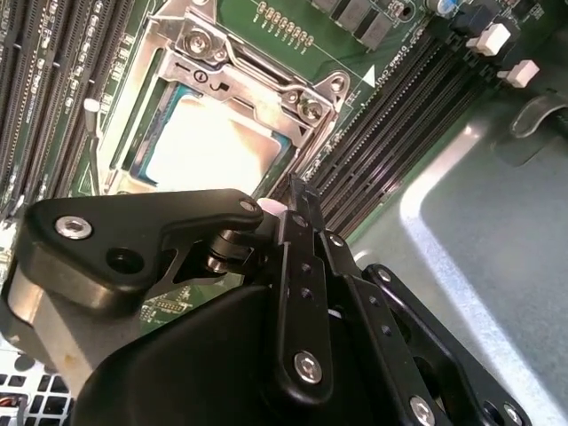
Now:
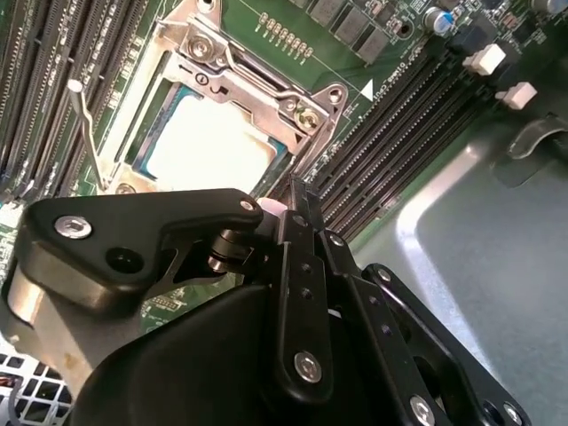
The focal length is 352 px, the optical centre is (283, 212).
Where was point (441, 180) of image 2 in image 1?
[442, 162]
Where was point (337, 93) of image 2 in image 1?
[339, 82]
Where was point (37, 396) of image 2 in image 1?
[45, 412]
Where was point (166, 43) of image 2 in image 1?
[159, 40]
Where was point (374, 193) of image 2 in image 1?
[377, 179]
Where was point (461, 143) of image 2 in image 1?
[462, 123]
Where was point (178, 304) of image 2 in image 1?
[184, 306]
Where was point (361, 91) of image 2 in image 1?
[363, 78]
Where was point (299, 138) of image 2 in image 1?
[303, 130]
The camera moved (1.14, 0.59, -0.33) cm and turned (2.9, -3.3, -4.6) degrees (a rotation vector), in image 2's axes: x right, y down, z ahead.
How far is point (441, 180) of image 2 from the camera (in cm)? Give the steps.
In image 1: (442, 162)
Lens distortion: small
Without the rotation = (442, 162) rotated by (-2.9, 3.3, 4.6) degrees = (469, 193)
Disparity in x = 469 − 441 = 28 px
Pixels from centre = 469 − 283 = 186 px
Depth = (focal length × move right − pixels from centre × move ahead) / disparity = (352 × 1.14 − 186 × (-0.33)) / 28 = (401.28 − (-61.38)) / 28 = 462.66 / 28 = 16.5 cm
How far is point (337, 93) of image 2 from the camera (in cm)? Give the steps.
In image 1: (339, 82)
Lens distortion: small
Without the rotation = (339, 82) rotated by (-2.9, 3.3, 4.6) degrees = (368, 106)
Disparity in x = 368 − 337 = 31 px
Pixels from centre = 368 − 283 = 85 px
Depth = (focal length × move right − pixels from centre × move ahead) / disparity = (352 × 1.14 − 85 × (-0.33)) / 31 = (401.28 − (-28.05)) / 31 = 429.33 / 31 = 13.8 cm
